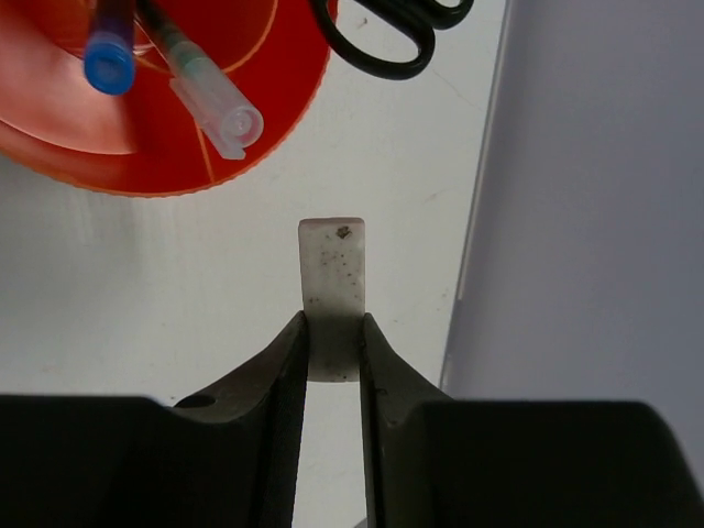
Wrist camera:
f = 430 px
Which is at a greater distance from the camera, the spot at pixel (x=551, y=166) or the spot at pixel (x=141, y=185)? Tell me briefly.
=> The spot at pixel (x=551, y=166) sits farther back.
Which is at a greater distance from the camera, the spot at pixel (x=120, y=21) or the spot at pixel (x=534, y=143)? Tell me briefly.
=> The spot at pixel (x=534, y=143) sits farther back.
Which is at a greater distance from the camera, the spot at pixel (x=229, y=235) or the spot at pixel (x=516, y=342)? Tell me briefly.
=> The spot at pixel (x=516, y=342) sits farther back.
